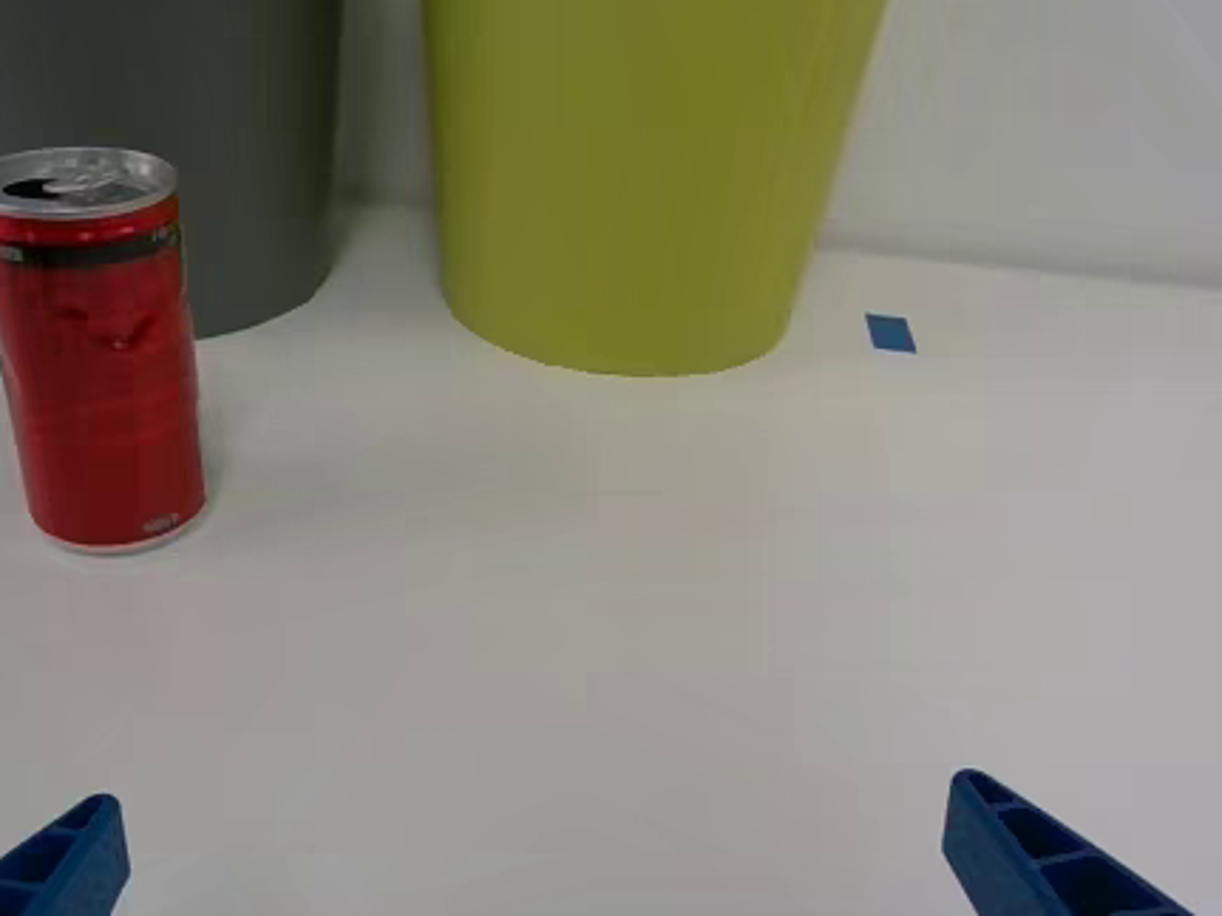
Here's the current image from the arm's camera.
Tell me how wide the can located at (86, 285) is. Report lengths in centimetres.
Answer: 4.9 cm
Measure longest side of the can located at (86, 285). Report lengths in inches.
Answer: 4.4 in
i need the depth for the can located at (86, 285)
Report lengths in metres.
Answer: 0.276 m
